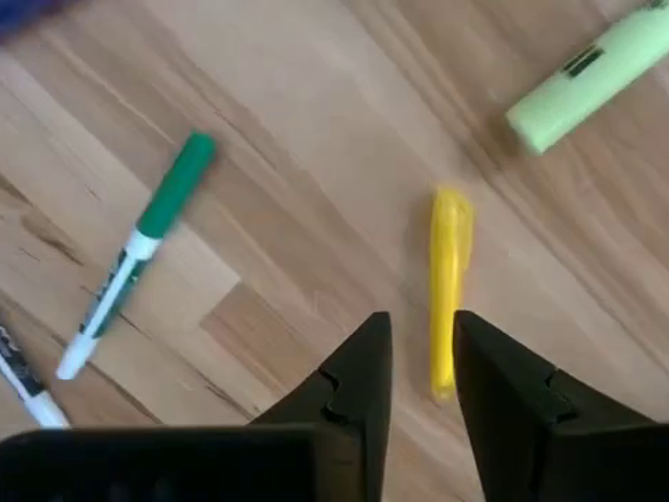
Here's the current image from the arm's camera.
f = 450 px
1. How far away from the viewer does the yellow marker at column 448, row 285 sit, in cm?
17.0
2. How far is point column 273, row 43 from the yellow marker at column 448, row 285, in cm?
11.0
3. Point column 273, row 43 vs point column 208, row 297, which is nearer the lens?
point column 273, row 43
4. How far away from the viewer does point column 467, row 304 sit, in cm?
17.8
5. Is point column 209, row 41 less than 10 cm away from where the picture was taken? Yes or no?
No
6. Am I right that point column 81, row 441 is closer to the camera than point column 343, row 294, or not? Yes or no?
Yes
7. Estimate the distance between the camera and point column 350, row 227. (in cm)
18.0
